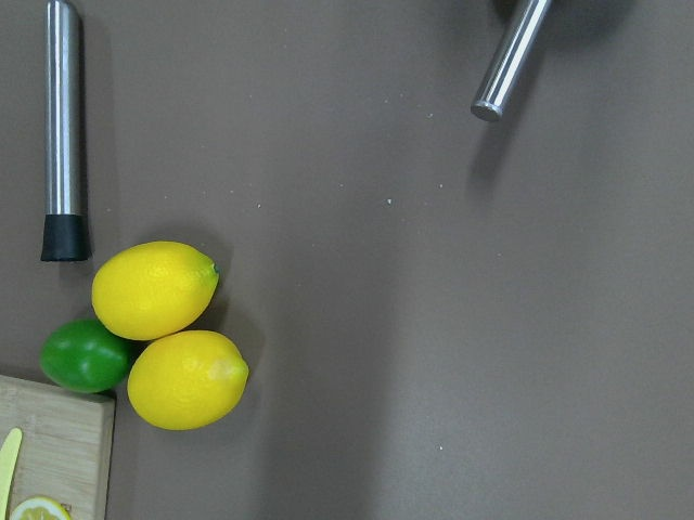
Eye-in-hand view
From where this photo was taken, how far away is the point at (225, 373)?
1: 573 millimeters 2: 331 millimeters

2

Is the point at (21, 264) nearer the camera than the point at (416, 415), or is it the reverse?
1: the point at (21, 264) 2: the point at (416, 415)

2

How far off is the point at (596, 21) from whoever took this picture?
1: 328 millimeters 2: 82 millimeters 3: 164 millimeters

1

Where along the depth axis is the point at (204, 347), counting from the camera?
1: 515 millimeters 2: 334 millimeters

2

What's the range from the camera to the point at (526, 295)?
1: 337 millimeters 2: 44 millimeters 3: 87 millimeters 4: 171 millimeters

1

